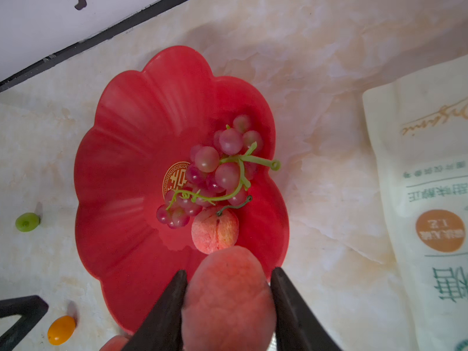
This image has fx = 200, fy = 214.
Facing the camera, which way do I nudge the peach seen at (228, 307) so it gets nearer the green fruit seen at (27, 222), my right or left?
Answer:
Right.
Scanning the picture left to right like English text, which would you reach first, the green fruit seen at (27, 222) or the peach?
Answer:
The green fruit.
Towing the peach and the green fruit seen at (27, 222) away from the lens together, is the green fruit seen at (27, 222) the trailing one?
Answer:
No.
